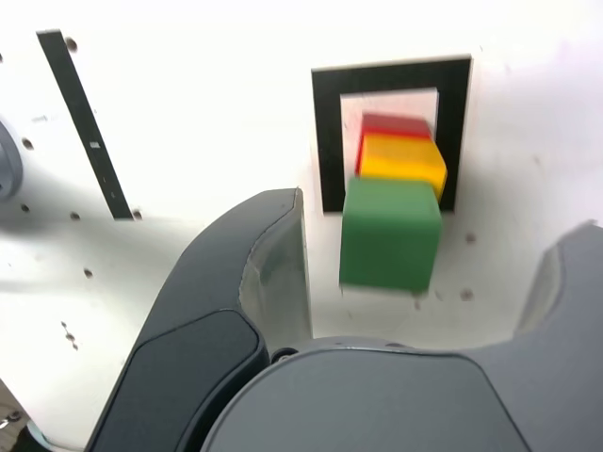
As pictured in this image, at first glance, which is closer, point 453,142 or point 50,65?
point 453,142

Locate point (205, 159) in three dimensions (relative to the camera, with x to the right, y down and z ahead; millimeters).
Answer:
(-71, -51, 281)

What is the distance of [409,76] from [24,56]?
0.272 m

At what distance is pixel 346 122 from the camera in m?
0.250

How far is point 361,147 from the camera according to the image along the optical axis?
219mm

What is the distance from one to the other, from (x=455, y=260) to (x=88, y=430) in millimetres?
577

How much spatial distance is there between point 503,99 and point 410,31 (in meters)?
0.072

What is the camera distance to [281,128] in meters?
0.259

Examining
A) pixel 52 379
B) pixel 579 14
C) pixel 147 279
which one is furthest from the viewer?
pixel 52 379

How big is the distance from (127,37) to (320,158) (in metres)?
0.154

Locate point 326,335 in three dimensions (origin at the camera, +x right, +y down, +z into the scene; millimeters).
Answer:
(27, 105, 355)

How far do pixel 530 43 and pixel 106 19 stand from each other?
265mm

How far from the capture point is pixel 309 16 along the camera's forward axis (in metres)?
0.221

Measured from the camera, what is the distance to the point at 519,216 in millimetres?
262

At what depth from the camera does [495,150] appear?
242 mm

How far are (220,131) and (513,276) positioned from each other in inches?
9.90

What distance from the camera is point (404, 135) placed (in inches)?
8.48

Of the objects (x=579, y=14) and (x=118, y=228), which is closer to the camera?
(x=579, y=14)

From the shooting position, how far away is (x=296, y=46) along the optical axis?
0.756 feet

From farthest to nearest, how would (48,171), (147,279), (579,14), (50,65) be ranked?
(147,279) → (48,171) → (50,65) → (579,14)

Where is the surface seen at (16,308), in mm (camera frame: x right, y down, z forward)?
(-324, 94, 419)

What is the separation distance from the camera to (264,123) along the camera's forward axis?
0.852 feet

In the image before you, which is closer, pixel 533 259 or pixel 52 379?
pixel 533 259
